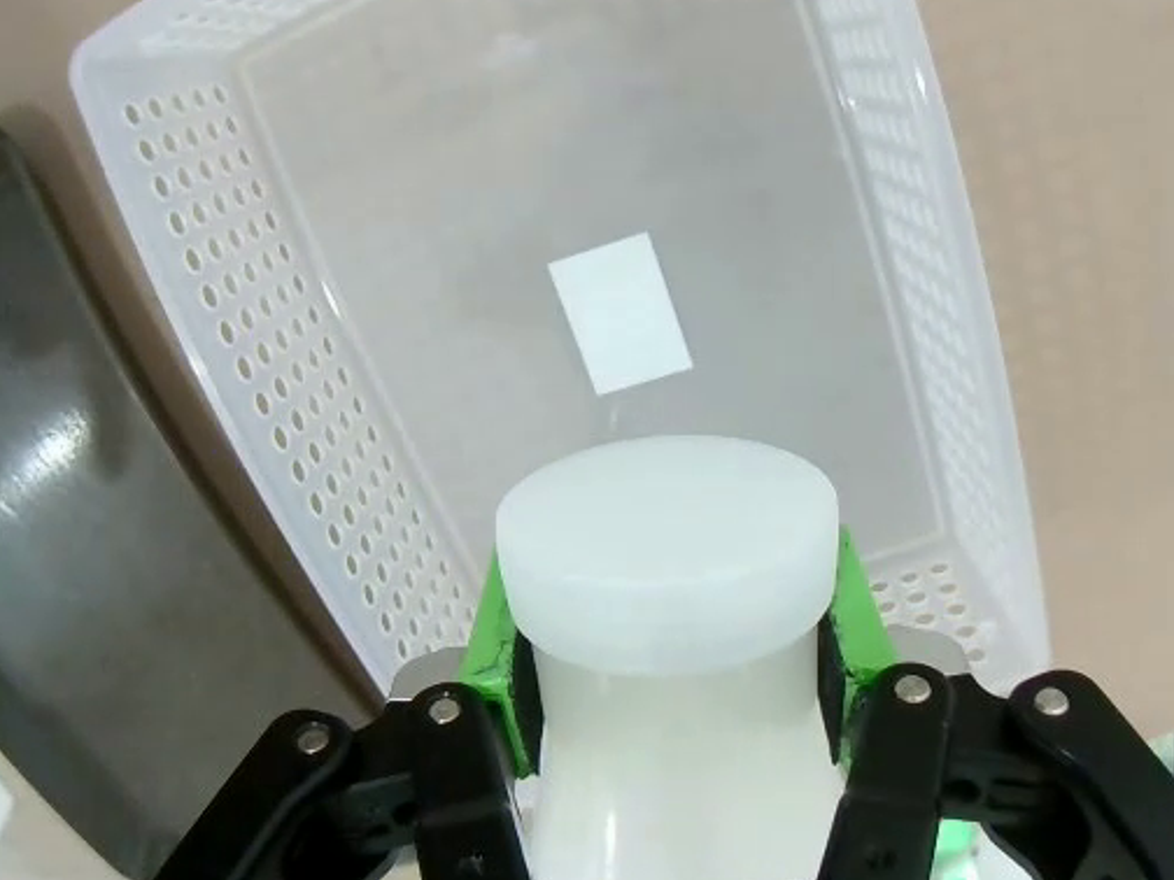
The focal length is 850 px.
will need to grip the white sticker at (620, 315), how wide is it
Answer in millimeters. 36 millimeters wide.
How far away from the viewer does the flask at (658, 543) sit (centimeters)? That's 12.1 centimeters.
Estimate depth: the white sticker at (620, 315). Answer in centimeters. Depth: 28.2 centimeters.
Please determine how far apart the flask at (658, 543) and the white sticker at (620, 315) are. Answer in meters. Somewhere around 0.169 meters.
